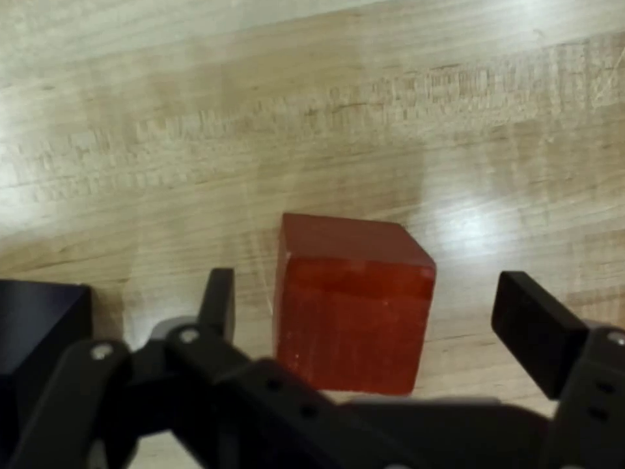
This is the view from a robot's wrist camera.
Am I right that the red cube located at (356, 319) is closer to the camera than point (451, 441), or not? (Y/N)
N

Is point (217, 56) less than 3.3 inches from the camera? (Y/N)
N

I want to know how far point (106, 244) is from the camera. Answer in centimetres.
19.9

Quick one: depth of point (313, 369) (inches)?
6.5

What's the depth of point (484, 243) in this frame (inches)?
8.3

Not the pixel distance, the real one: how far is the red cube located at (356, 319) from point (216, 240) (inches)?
2.9

